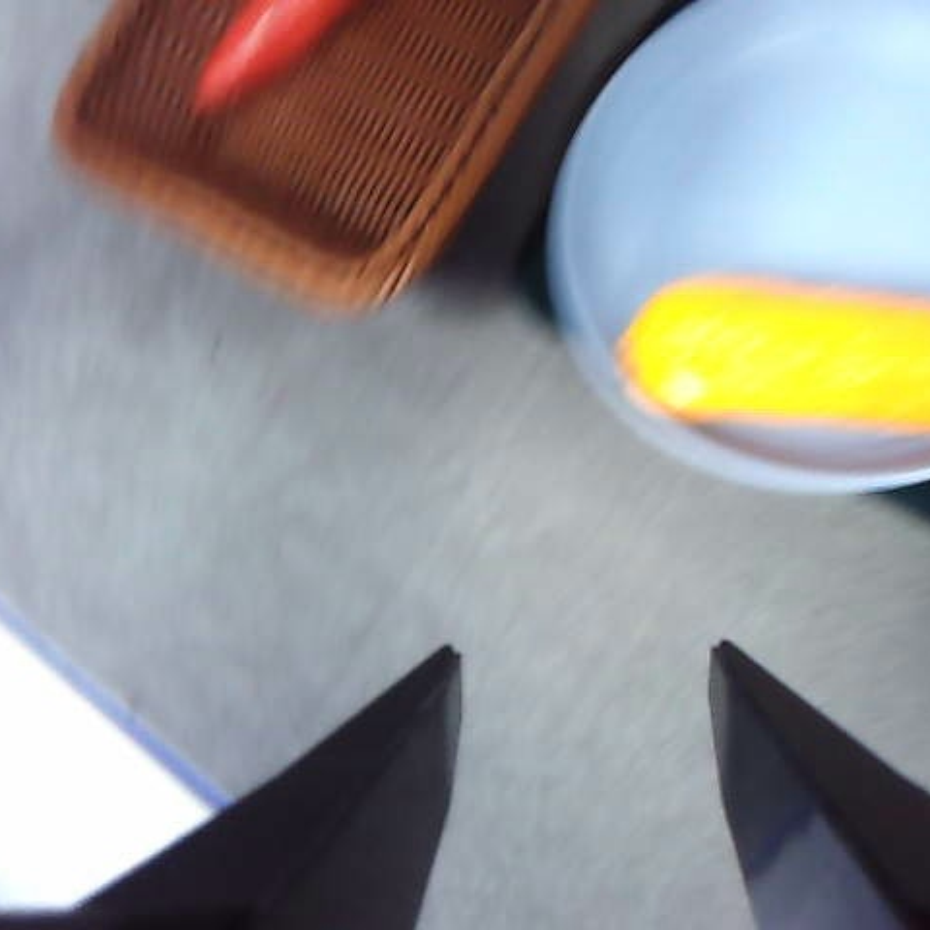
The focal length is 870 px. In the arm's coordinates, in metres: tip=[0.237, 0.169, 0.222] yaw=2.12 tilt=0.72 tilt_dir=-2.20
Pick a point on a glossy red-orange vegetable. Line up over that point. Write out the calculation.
Glossy red-orange vegetable: pixel (272, 33)
Where the gripper would land: (760, 704)
Error right in the picture ≈ -0.186 m
Error up in the picture ≈ 0.272 m
Picture right, in the arm's axes = (cos(yaw), sin(yaw)) = (cos(2.12), sin(2.12)) = (-0.522, 0.853)
Picture up, in the arm's axes = (-sin(yaw), cos(yaw)) = (-0.853, -0.522)
Move = error right × picture right + error up × picture up = -0.186 × (-0.522, 0.853) + 0.272 × (-0.853, -0.522) = (-0.135, -0.301) m
Goal = tip + move = (0.237, 0.169) + (-0.135, -0.301) = (0.102, -0.132) m
Length of the move = √((-0.135)² + (-0.301)²) = 0.330 m
Lined up to begin with (within 0.02 m)? 0.330 ≥ 0.02, so no
